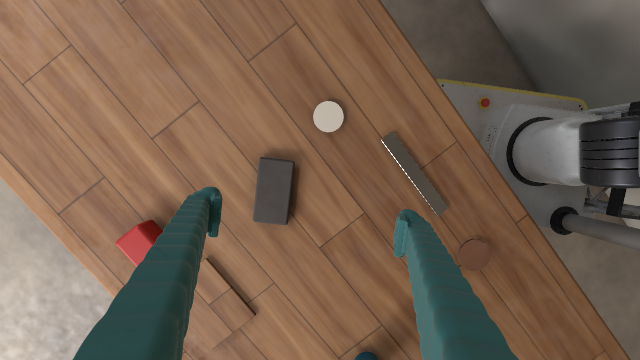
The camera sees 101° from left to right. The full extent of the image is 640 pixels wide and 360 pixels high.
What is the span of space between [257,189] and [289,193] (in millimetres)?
63

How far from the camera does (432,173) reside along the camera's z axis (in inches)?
21.68

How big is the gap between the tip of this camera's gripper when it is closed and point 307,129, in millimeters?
273

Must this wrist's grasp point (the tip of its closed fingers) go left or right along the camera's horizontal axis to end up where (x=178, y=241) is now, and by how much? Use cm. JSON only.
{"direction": "left", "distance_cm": 6.4}

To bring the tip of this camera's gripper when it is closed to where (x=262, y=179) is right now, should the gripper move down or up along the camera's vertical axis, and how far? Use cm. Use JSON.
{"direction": "up", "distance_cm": 4.4}

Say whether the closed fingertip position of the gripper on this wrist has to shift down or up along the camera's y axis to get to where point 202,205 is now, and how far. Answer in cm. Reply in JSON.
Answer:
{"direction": "up", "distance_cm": 2.1}

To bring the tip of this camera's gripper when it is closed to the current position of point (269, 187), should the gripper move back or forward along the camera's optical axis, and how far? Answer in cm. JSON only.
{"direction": "forward", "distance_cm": 22.1}

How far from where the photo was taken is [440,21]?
4.163 ft

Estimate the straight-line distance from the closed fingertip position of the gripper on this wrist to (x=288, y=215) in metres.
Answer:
0.239

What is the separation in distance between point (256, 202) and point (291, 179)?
0.082 metres

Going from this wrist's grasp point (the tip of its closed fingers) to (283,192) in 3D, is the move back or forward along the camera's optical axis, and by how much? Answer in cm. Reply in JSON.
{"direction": "forward", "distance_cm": 22.3}

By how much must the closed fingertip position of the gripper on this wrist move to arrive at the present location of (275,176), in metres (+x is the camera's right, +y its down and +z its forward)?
(-0.075, -0.050, 0.220)

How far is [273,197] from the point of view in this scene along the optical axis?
52.3cm

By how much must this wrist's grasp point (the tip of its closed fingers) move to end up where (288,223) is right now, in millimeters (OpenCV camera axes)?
(-53, 46, 248)

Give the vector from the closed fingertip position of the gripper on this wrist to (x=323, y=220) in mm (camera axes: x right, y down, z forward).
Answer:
(19, 40, 251)

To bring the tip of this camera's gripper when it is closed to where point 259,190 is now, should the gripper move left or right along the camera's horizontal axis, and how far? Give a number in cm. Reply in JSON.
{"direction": "left", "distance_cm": 10.7}

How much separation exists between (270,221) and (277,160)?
0.122 metres

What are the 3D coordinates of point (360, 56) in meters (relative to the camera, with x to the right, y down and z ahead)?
(0.079, -0.242, 0.522)

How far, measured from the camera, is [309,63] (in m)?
0.519

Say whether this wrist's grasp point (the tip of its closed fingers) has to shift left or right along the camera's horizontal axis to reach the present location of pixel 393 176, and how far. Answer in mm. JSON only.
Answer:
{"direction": "right", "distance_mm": 163}
